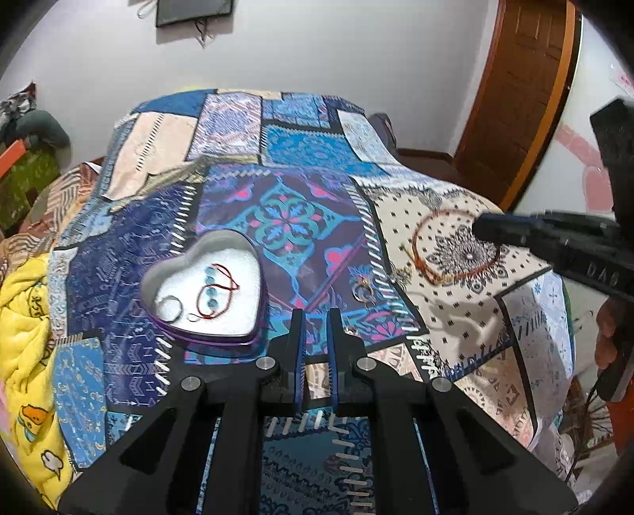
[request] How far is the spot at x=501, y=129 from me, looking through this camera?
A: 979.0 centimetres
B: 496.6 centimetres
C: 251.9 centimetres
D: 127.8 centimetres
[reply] D
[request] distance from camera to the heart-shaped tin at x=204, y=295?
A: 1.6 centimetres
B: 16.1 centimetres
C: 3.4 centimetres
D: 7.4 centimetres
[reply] B
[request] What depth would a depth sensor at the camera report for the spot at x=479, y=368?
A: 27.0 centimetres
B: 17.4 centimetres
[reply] B
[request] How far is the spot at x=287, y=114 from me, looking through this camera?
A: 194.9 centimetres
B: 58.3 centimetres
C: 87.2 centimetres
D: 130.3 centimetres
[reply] B
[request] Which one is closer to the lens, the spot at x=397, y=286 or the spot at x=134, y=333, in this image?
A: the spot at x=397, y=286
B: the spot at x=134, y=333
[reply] B
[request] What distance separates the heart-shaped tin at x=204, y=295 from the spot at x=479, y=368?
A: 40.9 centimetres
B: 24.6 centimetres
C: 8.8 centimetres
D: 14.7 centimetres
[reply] B
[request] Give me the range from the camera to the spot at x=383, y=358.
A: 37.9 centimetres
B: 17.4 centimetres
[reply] B
